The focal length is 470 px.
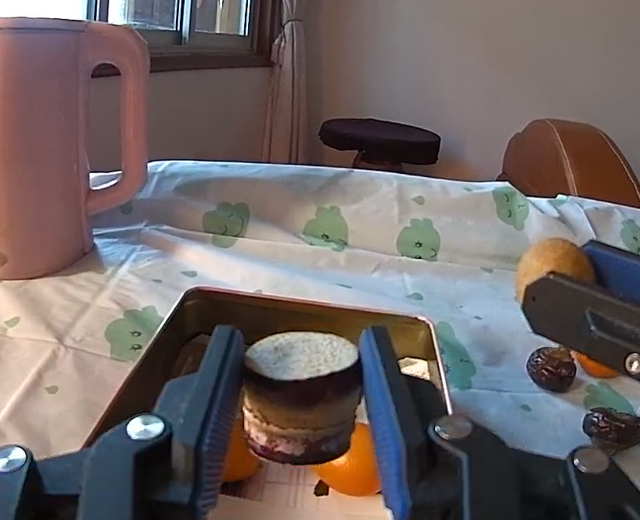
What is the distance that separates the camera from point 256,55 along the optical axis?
218.2 cm

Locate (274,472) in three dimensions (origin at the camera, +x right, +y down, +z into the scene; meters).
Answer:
(-0.021, 0.104, 0.209)

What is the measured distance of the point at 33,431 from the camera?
197 mm

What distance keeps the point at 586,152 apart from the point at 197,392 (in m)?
1.572

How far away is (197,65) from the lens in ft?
5.545

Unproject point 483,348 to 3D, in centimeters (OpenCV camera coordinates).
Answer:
(11.9, 6.6, 32.1)

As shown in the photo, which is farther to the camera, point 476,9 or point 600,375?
point 476,9

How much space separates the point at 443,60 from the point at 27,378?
99.78 inches

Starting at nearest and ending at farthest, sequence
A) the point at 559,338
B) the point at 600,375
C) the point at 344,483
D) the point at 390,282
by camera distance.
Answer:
the point at 559,338 < the point at 344,483 < the point at 600,375 < the point at 390,282

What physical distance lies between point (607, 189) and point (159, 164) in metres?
1.303

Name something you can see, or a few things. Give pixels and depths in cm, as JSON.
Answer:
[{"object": "pink kettle", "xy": [33, 144], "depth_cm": 30.4}, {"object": "cloud-print tablecloth", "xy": [26, 357], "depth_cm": 24.7}, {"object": "open tin box", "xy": [192, 320], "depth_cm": 28.0}, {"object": "small layered cake", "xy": [302, 406], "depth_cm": 10.9}]

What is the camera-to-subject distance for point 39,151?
12.22 inches

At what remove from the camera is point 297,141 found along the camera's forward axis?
2.425m

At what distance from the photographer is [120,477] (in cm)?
6.5

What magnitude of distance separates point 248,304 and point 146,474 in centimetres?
20.7

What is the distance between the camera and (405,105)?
8.095 ft

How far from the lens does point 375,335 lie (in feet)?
0.379

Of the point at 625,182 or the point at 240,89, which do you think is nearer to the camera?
the point at 625,182
